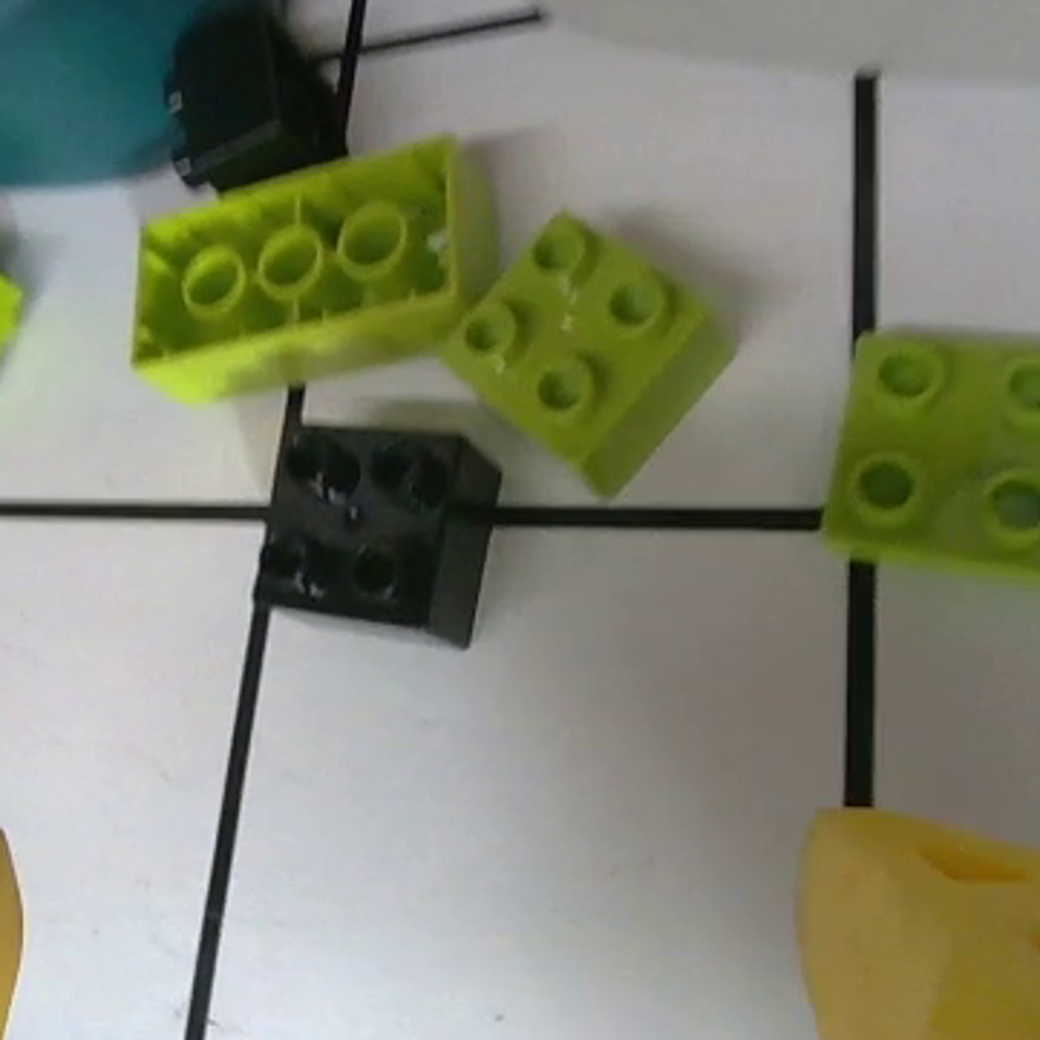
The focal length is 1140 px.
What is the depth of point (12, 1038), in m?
0.200
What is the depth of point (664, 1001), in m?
0.157
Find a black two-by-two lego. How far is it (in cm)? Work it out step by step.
Pixel: (381, 520)
Endpoints: (270, 506), (486, 546)
Span in the image = sqrt((486 - 270)^2 + (546 - 506)^2) = 220 px
True span ≈ 3.5 cm
Distance from the camera = focal length * true span / span in the image = 1140 * 3.5 / 220 = 18.1 cm
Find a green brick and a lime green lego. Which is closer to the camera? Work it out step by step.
Green brick: at (592, 350), depth ≈ 17.1 cm
Lime green lego: at (329, 269), depth ≈ 19.7 cm
Compare the depths: 17.1 < 19.7
Answer: green brick
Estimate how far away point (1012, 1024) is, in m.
0.063
